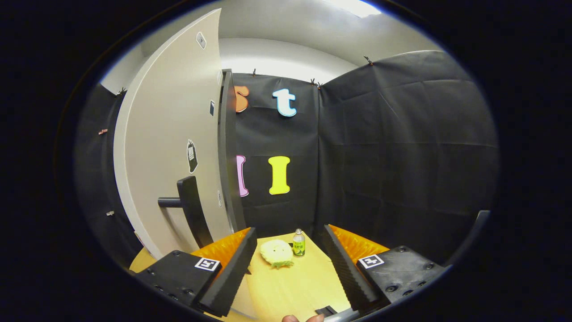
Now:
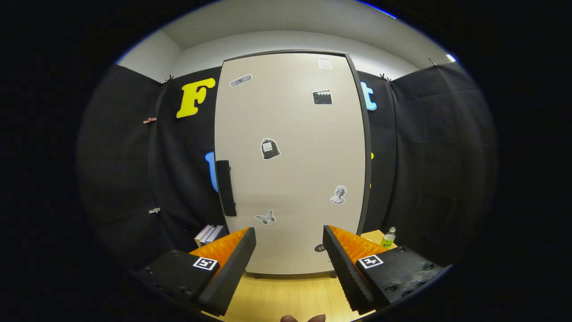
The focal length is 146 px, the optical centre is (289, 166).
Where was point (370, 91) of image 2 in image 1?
[291, 97]
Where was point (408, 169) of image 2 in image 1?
[330, 172]
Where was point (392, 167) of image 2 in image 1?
[313, 170]
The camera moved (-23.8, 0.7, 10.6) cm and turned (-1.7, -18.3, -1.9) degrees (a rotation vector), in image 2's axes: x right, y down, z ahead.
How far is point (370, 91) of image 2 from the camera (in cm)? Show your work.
In image 1: (291, 97)
Lens distortion: too large to triangulate
Depth ~ 82.7 cm
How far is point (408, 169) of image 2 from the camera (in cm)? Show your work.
In image 1: (330, 172)
Lens distortion: too large to triangulate
Depth ~ 80.6 cm
